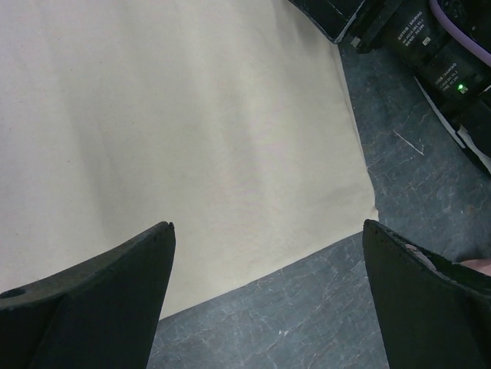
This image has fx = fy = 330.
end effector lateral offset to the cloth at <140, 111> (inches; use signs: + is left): 4.7
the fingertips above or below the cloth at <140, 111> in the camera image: below
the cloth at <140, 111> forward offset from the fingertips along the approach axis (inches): 6.7
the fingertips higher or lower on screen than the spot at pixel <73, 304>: higher
